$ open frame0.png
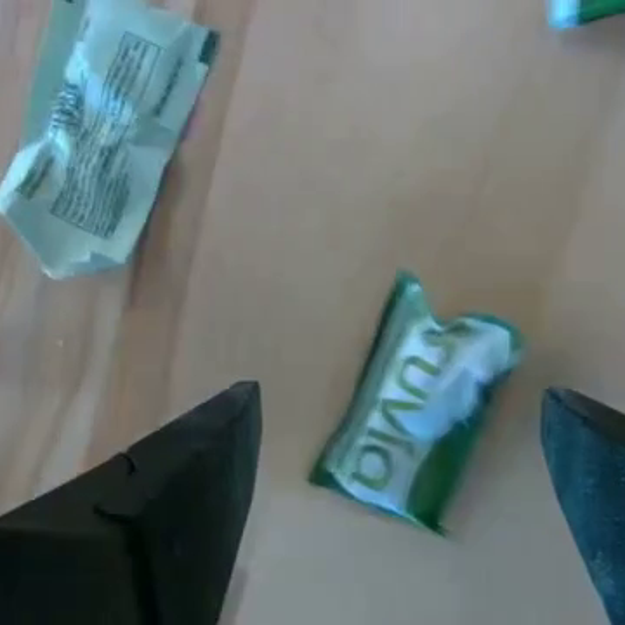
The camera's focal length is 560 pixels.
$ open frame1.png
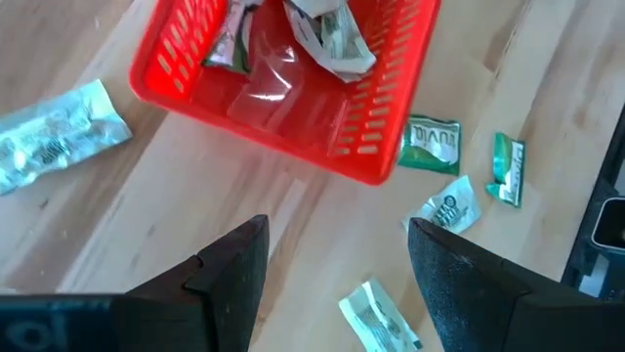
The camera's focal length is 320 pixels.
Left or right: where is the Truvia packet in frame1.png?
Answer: Left.
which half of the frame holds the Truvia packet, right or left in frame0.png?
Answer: Right.
